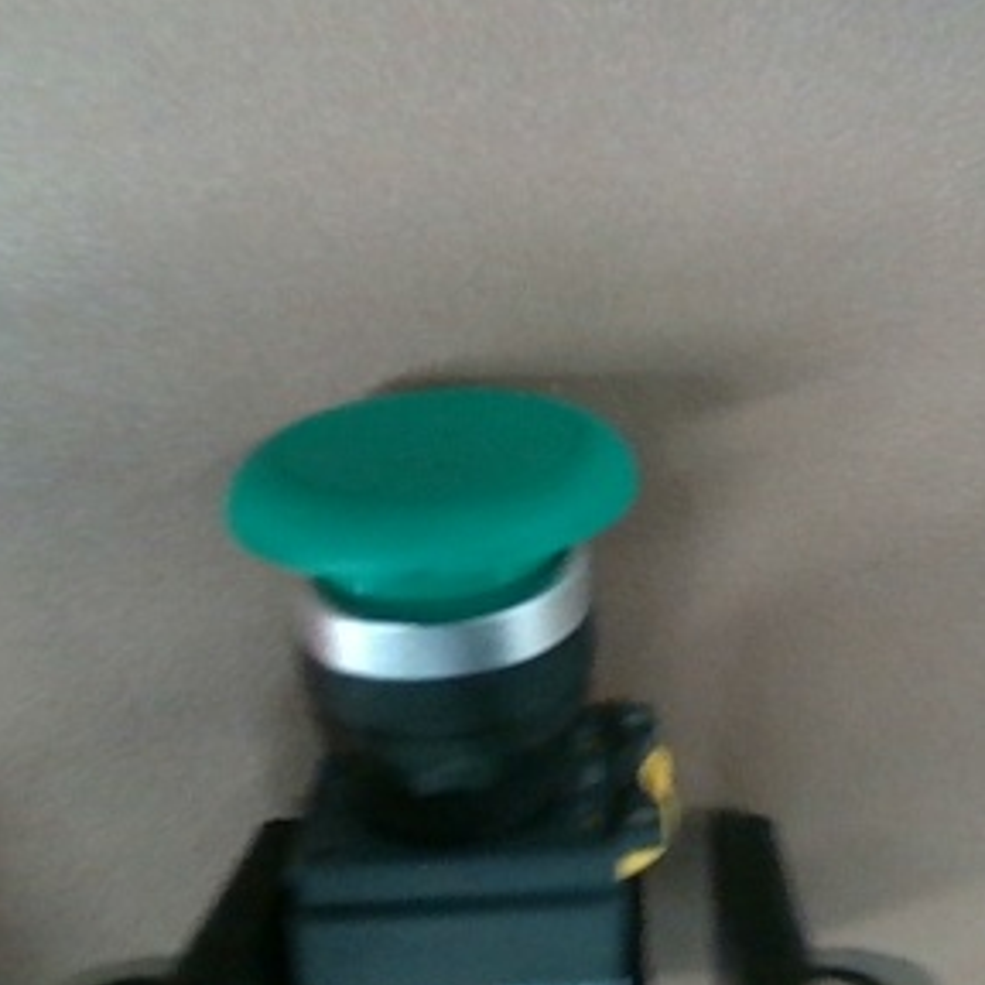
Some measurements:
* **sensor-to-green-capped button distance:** 0.12 metres
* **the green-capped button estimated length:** 0.04 metres
